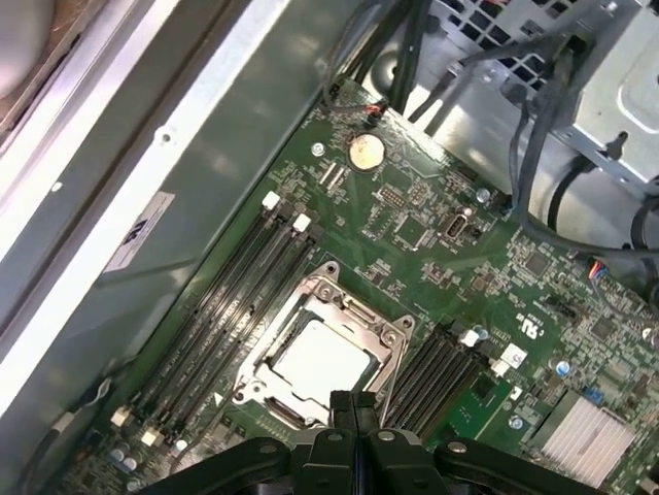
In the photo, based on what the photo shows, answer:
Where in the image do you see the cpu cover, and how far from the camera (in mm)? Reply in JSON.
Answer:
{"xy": [355, 315], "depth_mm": 236}

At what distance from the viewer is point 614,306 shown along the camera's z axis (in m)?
0.247

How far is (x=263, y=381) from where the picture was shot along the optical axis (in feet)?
0.776

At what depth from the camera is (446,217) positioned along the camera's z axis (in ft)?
0.792

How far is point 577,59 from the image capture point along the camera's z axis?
173 mm

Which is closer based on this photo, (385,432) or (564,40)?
(385,432)

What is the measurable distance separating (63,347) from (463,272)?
20.2 cm

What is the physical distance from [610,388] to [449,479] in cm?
20.9

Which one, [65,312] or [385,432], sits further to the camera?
[385,432]

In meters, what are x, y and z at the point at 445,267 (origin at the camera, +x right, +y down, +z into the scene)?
(0.070, 0.009, 0.243)

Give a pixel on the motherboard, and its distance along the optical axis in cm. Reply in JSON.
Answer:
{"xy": [432, 226], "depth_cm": 24.2}

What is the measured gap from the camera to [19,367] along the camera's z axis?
0.090 metres

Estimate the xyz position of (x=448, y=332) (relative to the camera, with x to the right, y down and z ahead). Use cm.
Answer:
(6.9, 4.6, 23.3)

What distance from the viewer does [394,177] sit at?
239 millimetres

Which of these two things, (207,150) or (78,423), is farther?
(78,423)

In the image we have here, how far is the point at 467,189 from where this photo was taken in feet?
0.792

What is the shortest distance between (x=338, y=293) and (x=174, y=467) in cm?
14.5

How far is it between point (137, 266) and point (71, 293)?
0.060 metres

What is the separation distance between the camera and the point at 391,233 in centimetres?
24.1
